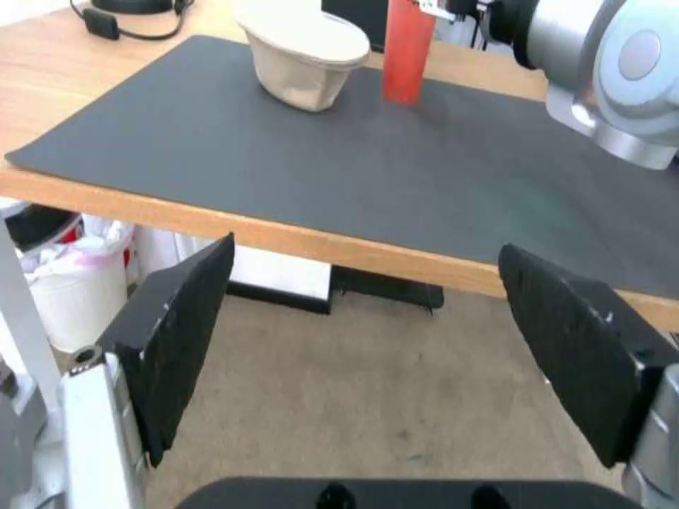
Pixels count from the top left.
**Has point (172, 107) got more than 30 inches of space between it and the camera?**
no

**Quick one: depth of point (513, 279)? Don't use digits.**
five inches

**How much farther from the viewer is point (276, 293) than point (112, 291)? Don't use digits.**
nine inches

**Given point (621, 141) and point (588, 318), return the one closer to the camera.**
point (588, 318)

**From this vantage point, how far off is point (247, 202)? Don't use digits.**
twelve inches

